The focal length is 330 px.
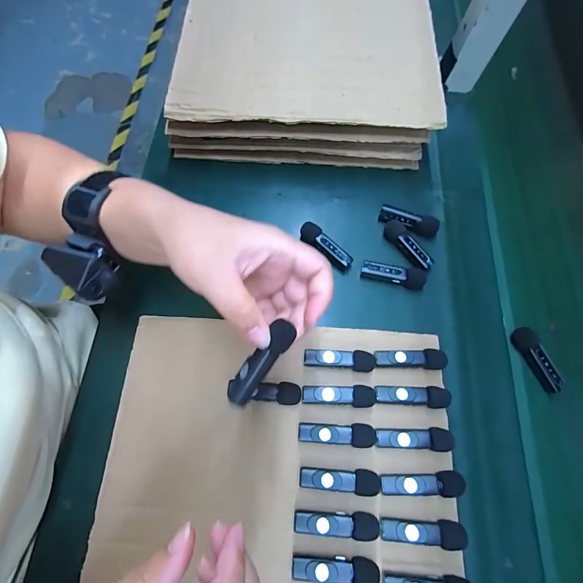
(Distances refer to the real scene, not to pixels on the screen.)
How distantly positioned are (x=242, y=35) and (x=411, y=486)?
0.509m

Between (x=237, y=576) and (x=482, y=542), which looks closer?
(x=237, y=576)

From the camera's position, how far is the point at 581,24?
24.84 inches

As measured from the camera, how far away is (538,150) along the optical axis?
0.550 meters

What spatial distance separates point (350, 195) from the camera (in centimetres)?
40.0

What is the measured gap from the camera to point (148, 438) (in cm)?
29.3

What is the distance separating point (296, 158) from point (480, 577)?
433mm

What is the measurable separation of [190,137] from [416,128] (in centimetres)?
25.0

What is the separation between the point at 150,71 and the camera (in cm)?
144.3

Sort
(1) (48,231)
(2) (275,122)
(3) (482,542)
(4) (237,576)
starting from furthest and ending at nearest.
(2) (275,122), (1) (48,231), (3) (482,542), (4) (237,576)

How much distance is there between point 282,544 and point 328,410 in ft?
0.352

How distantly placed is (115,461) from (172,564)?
15.6cm

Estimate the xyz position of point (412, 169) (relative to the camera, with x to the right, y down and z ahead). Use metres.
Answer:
(0.146, -0.148, 0.399)

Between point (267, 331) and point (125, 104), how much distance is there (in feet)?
5.375

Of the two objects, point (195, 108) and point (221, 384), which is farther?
point (195, 108)

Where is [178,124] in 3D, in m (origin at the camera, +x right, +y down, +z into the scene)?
(-0.124, -0.183, 0.361)

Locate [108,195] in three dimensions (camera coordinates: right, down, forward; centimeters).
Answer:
(-13.8, -7.2, 25.0)

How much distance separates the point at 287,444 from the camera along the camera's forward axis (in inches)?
11.49

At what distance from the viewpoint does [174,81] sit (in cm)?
36.7

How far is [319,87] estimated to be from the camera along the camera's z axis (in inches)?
14.22

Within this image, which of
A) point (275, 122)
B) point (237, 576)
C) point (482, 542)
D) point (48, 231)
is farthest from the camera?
point (275, 122)

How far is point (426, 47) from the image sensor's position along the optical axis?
1.257ft
